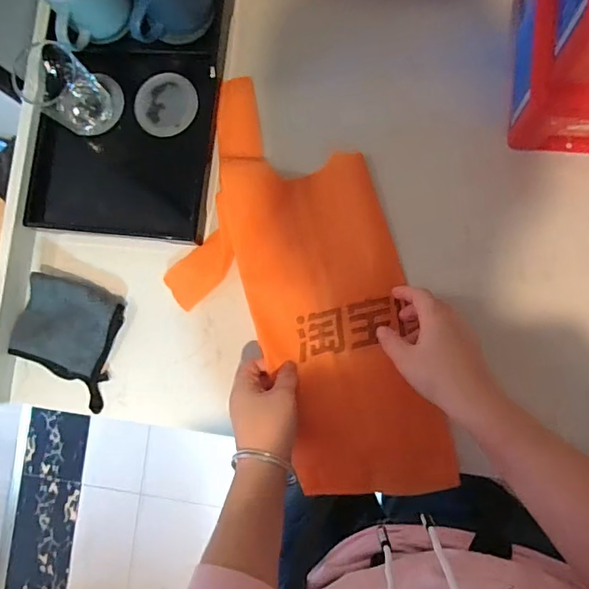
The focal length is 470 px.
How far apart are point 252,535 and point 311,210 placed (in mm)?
333

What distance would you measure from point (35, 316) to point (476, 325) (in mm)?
515

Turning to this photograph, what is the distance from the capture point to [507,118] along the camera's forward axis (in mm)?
528

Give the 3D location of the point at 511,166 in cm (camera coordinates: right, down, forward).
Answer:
(23.8, -14.1, 51.9)

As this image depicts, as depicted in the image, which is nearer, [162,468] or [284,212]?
[284,212]

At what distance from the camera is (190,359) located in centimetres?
55.2

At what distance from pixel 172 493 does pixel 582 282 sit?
130.2 centimetres

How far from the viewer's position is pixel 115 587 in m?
1.435

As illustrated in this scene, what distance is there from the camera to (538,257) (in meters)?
0.509

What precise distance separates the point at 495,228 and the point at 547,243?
2.17 inches

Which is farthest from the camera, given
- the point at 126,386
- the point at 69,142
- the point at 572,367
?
the point at 69,142

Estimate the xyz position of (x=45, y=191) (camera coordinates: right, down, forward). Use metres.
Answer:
(-0.323, -0.134, 0.613)

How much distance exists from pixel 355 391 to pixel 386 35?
405mm

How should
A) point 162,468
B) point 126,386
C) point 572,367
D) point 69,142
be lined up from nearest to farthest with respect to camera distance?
point 572,367 → point 126,386 → point 69,142 → point 162,468

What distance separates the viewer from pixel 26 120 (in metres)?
0.592

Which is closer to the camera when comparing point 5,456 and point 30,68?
point 30,68

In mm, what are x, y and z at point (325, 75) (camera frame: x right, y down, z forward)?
(37, -260, 560)

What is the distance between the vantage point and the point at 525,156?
20.34 inches

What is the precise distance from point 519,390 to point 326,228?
268mm

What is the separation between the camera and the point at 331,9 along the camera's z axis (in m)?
0.548

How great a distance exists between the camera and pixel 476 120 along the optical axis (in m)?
0.530

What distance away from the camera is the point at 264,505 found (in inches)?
15.38

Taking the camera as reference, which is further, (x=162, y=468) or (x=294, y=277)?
(x=162, y=468)
